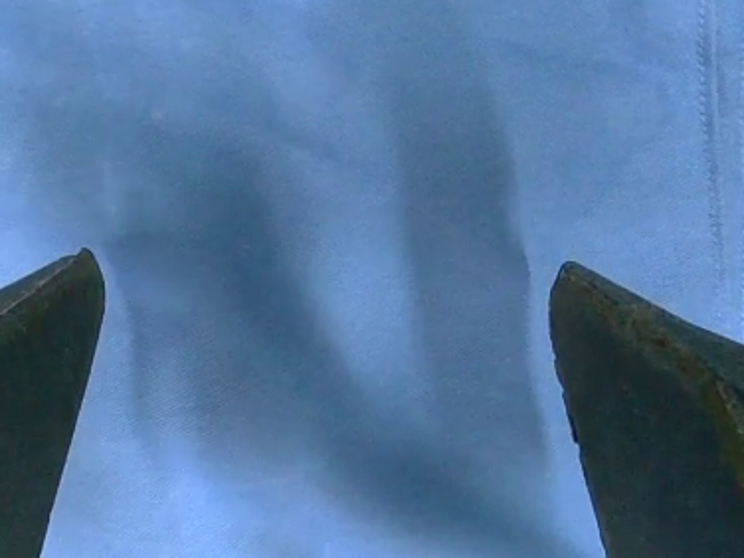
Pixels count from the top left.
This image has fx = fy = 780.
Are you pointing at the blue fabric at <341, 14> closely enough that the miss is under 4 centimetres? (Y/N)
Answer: Y.
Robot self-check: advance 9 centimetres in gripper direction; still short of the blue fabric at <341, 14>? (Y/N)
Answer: N.
